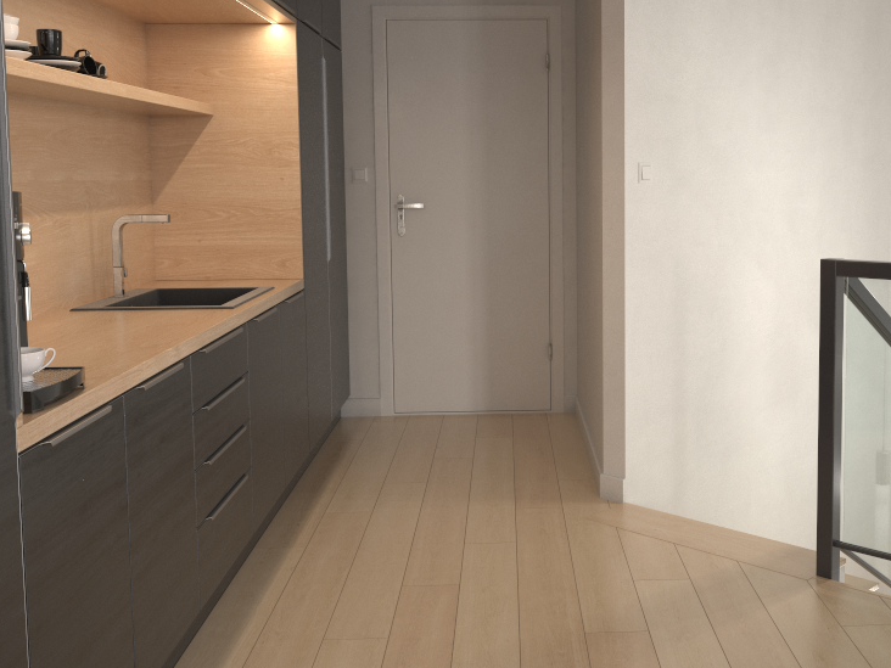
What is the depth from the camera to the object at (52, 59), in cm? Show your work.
Edge pixels: (26, 59), (79, 61)
Actual size across the view ≈ 14.8 cm
Size in the image = sqrt((79 - 26)^2 + (61 - 59)^2) = 53 px
Focal length ≈ 1080 px
Distance from the camera = focal length * actual size / size in the image = 1080 * 14.8 / 53 = 301.6 cm
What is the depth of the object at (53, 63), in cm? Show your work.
Edge pixels: (24, 61), (80, 63)
Actual size across the view ≈ 15.7 cm
Size in the image = sqrt((80 - 24)^2 + (63 - 61)^2) = 56 px
Distance from the camera = focal length * actual size / size in the image = 1080 * 15.7 / 56 = 302.8 cm
